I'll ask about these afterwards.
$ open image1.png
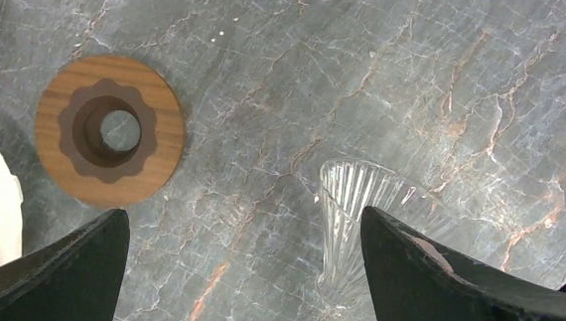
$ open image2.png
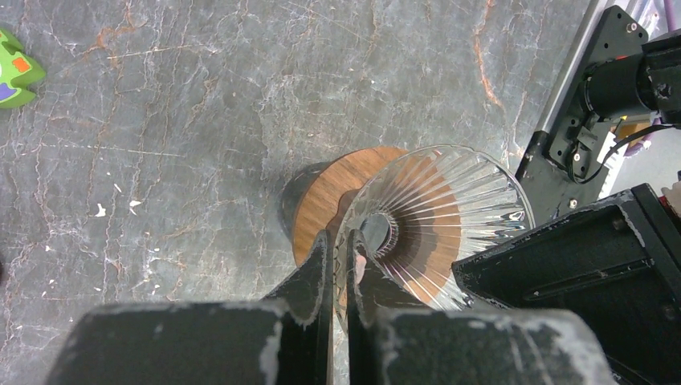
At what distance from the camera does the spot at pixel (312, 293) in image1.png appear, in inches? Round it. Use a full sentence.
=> The picture puts the spot at pixel (312, 293) in image1.png at a depth of 12 inches.
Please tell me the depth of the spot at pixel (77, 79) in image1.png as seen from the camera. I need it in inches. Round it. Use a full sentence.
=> The spot at pixel (77, 79) in image1.png lies at roughly 11 inches from the camera.
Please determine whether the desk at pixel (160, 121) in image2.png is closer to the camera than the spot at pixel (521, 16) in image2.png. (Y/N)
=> Y
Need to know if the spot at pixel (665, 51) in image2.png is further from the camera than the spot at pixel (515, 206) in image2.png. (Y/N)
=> Y
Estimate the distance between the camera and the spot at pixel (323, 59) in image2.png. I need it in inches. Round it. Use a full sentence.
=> The distance from the camera to the spot at pixel (323, 59) in image2.png is 13 inches.
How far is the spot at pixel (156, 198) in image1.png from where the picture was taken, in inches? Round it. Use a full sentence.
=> Along the camera's viewing axis, the spot at pixel (156, 198) in image1.png is 12 inches out.
